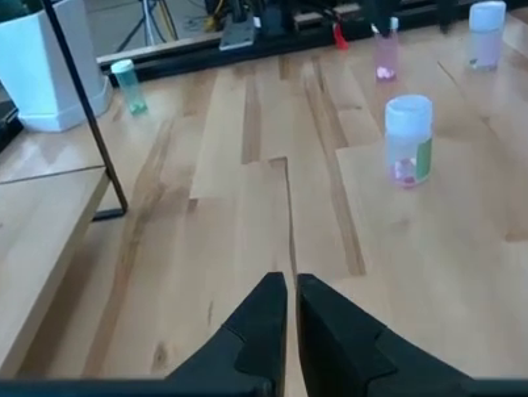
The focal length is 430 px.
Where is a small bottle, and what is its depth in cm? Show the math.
Position in the image: (410, 107)
Endpoints: (408, 95), (408, 187)
Span in pixels = 187 - 95 = 92 px
Real span ≈ 6.8 cm
Distance = focal length · real span / span in pixels = 430 · 6.8 / 92 = 31.8 cm
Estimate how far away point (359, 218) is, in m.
0.308
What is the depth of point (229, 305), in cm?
27.0
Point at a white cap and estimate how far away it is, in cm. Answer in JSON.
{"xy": [489, 9], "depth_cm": 42.3}
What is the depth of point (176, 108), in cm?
53.2
